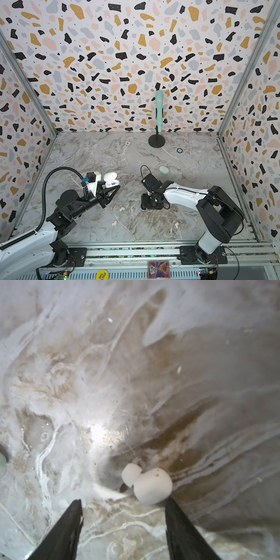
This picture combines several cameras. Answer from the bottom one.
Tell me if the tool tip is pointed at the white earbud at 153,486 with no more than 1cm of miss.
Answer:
no
